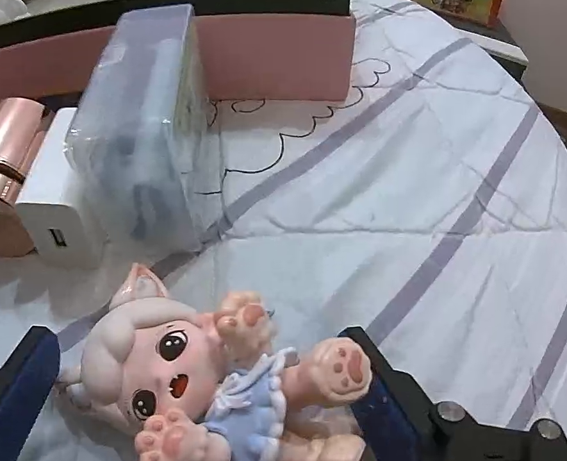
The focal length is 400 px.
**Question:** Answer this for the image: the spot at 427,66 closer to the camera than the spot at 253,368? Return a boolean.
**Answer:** False

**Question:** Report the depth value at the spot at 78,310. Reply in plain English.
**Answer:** I'd estimate 121 mm.

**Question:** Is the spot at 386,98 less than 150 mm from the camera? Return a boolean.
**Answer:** False

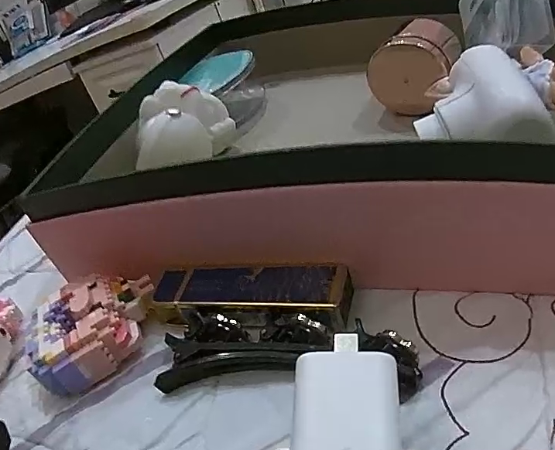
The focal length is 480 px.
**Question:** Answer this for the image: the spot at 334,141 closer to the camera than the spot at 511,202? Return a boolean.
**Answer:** False

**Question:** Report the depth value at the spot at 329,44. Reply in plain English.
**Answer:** I'd estimate 351 mm.

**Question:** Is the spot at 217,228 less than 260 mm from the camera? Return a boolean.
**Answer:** True

